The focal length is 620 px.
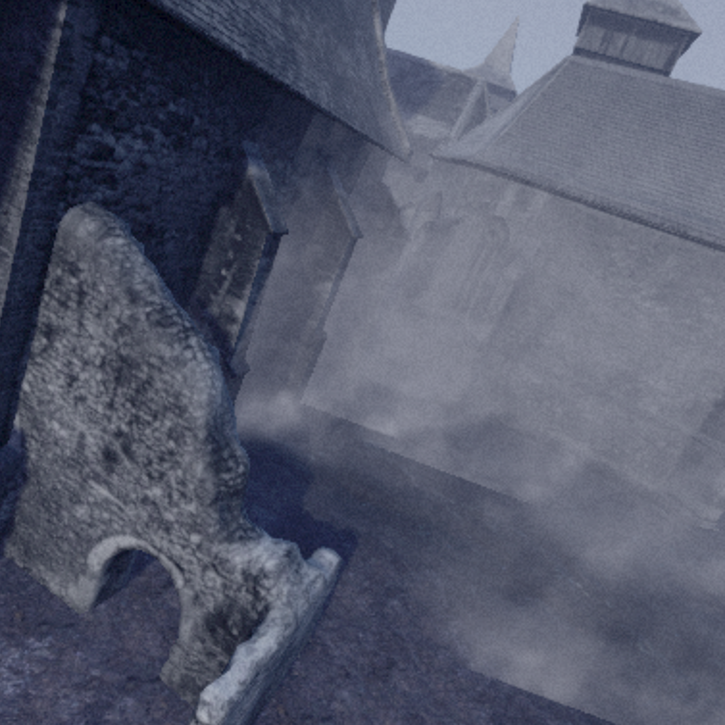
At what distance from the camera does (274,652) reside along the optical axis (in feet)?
19.7

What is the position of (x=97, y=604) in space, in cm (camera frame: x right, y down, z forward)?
(-341, 309, 758)

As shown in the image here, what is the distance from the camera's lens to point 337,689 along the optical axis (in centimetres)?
803

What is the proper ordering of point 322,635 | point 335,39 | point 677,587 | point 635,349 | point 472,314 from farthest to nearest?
point 472,314 > point 635,349 > point 677,587 > point 335,39 > point 322,635

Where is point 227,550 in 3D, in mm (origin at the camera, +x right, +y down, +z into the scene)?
(-1484, 2045, 6587)

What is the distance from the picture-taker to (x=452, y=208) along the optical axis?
2158 centimetres

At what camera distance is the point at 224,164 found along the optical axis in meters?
9.45

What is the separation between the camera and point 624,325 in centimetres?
1977

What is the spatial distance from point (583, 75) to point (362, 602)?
19.7 metres

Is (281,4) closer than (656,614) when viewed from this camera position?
Yes

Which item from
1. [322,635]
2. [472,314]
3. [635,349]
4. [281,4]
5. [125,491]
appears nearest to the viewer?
[125,491]

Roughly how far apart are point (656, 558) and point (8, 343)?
1562 cm

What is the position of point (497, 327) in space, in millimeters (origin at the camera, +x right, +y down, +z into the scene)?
(4271, -1135, 20618)

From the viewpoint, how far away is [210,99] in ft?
27.4

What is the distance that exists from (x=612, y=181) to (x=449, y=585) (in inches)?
562

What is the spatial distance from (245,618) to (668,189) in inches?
727

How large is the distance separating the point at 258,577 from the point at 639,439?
16.3m

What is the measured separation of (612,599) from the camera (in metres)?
13.3

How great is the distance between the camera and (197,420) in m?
6.38

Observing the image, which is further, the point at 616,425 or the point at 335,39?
the point at 616,425

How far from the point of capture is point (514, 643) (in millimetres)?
10534

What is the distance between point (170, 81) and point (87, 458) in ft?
15.5

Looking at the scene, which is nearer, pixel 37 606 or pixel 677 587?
pixel 37 606
